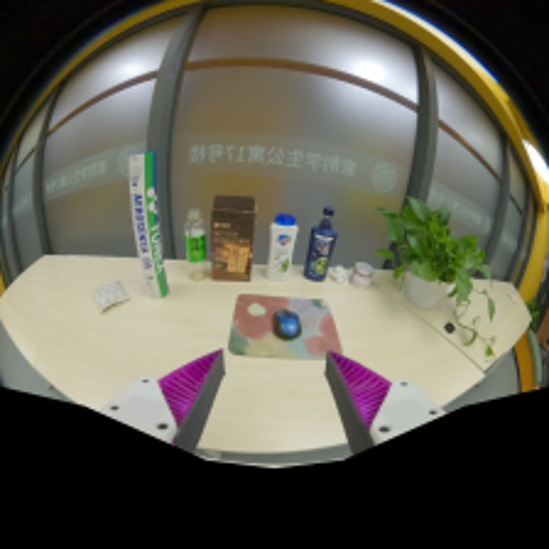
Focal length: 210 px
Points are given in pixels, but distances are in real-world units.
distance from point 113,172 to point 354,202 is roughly 97.7 cm
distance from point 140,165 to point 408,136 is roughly 91.8 cm
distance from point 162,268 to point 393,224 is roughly 70.1 cm
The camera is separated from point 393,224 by 60.4 cm.
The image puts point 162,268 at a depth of 51.8 cm.
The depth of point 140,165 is 34.4 cm.
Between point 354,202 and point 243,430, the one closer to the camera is point 243,430.
